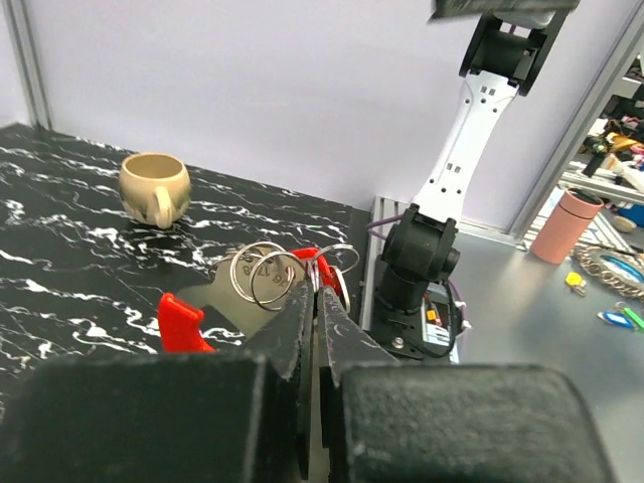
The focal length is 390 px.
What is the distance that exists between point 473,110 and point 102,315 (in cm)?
50.1

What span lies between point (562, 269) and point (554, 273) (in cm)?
3.5

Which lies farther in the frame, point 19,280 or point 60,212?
point 60,212

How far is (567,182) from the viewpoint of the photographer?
1.129 metres

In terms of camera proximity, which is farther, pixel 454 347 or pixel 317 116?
pixel 317 116

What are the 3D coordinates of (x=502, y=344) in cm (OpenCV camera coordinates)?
(25.0, 13.9, 54.5)

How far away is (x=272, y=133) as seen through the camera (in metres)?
0.766

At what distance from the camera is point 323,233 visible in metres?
0.680

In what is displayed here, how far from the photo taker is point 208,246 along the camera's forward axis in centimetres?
59.3

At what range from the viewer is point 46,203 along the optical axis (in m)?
0.596

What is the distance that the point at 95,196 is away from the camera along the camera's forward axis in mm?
634

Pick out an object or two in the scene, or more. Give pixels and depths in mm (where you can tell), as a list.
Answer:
- red-headed key (181,320)
- keyring (267,274)
- counter (60,252): 521 mm

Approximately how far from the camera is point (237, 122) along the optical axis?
2.509ft

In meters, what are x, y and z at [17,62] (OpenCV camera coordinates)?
(-0.590, -0.352, 0.750)

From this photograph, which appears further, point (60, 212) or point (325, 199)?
point (325, 199)

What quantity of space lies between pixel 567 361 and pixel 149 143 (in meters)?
0.848

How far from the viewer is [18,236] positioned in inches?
20.79

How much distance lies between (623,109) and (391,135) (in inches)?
36.12
